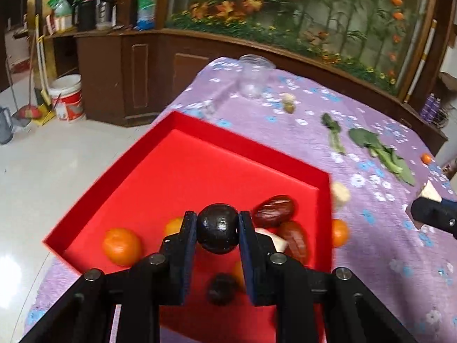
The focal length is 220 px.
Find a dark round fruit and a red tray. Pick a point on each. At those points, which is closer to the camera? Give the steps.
Dark round fruit: at (217, 227), depth ≈ 11.1 cm
Red tray: at (183, 166), depth ≈ 26.2 cm
Compare the depths: 11.1 < 26.2
Closer to the camera: dark round fruit
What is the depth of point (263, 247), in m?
0.088
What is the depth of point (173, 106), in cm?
38.7
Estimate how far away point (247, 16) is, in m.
1.108
